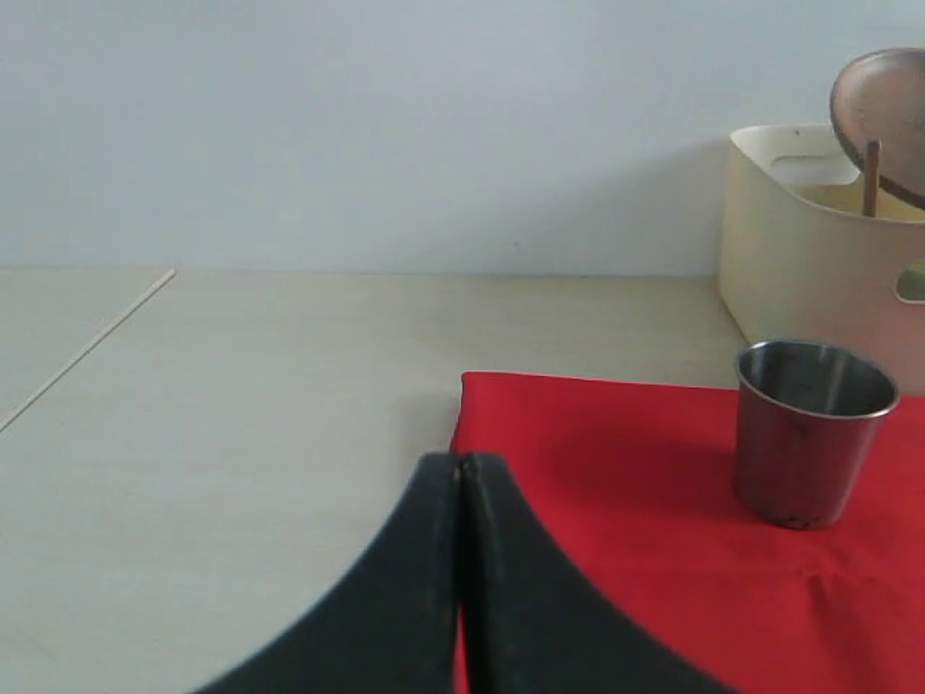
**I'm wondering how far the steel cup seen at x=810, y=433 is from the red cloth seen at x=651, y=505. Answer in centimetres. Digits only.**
8.9

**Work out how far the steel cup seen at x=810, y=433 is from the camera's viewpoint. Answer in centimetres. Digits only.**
33.6

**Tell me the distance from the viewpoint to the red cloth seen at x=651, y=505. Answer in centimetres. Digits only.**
38.0

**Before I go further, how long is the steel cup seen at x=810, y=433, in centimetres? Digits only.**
9.4

